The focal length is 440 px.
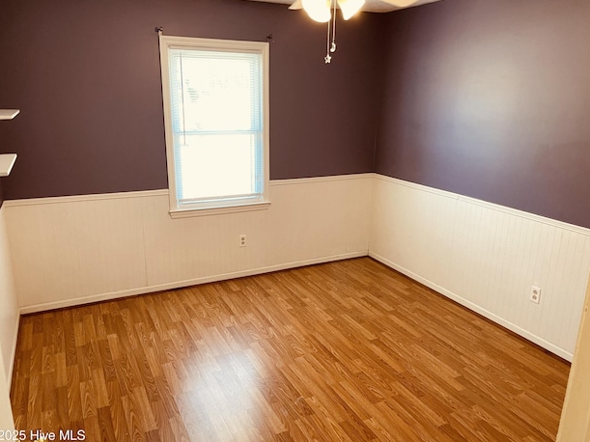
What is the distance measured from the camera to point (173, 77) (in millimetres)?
3711

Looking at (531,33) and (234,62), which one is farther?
(234,62)

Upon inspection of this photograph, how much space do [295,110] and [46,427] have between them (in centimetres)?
318

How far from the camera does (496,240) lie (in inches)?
137

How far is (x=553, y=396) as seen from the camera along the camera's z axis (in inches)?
104

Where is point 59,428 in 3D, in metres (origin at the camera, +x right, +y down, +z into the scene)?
(-1.26, 1.11, 2.34)

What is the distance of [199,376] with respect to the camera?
2795mm

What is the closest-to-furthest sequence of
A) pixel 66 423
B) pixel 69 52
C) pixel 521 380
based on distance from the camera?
pixel 66 423
pixel 521 380
pixel 69 52

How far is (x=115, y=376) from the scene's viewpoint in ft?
9.11

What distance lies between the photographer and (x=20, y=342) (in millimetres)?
3161

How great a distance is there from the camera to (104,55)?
3.43m

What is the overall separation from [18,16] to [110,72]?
674mm

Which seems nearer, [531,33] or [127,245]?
[531,33]

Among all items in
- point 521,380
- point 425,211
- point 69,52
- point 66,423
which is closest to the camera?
point 66,423

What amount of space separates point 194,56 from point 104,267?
196cm

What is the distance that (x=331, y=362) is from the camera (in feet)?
9.72

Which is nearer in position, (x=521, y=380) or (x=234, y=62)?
(x=521, y=380)

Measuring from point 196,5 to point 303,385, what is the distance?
10.1ft

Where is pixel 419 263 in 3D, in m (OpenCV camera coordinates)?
(1.23, 0.42, 4.32)

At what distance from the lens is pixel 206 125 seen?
3938mm

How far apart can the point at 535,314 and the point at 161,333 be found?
2778mm

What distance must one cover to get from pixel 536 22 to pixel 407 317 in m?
2.34

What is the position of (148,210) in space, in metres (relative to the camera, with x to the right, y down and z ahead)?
(-1.28, -0.09, 3.84)
